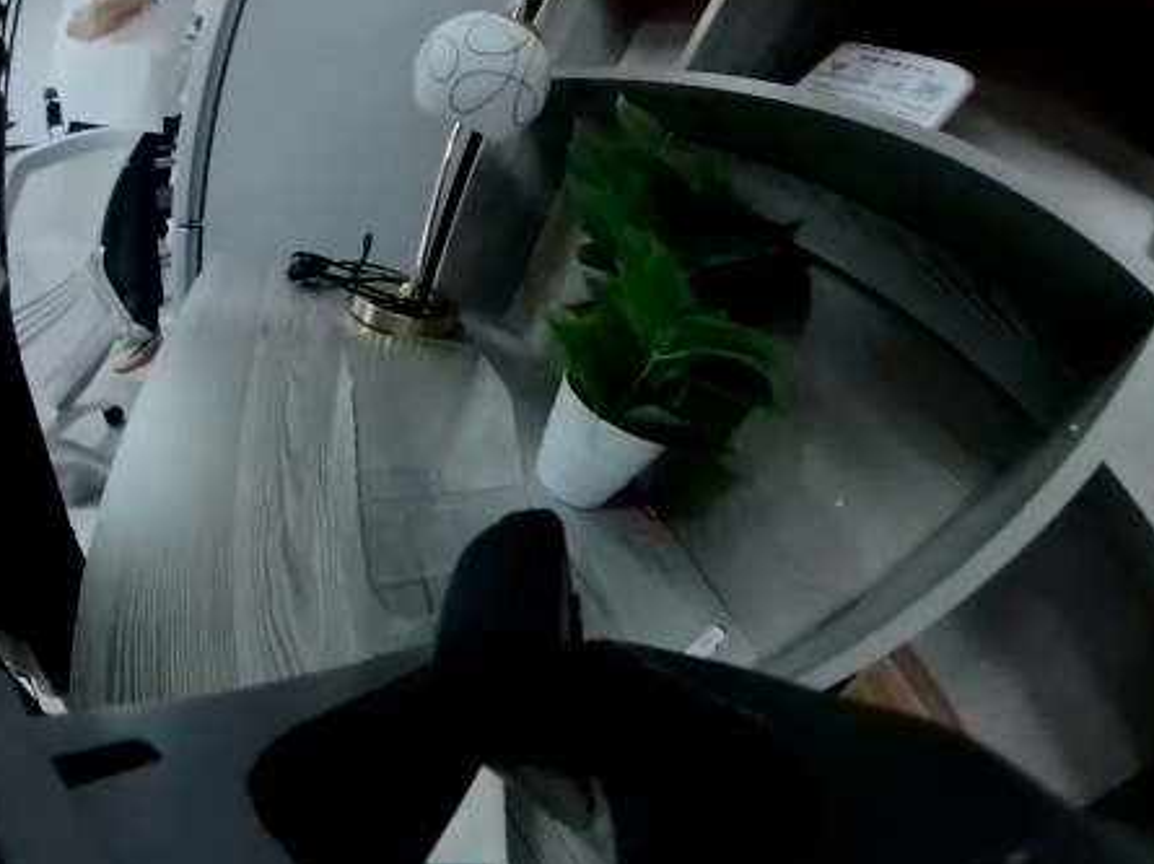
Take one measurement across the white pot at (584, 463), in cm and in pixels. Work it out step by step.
Real size ≈ 8.2 cm
Opposite edges: (547, 428), (626, 484)
Size in the image = √((626 − 547)² + (484 − 428)²) = 97 px
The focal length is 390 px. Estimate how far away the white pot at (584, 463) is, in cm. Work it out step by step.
Depth = focal length × real size / size in the image = 390 × 8.2 / 97 = 33.0 cm
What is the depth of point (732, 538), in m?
0.34
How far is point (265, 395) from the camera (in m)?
0.29
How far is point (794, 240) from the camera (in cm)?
26.2
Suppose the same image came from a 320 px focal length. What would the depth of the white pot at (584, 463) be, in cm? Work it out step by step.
Depth = focal length × real size / size in the image = 320 × 8.2 / 97 = 27.1 cm
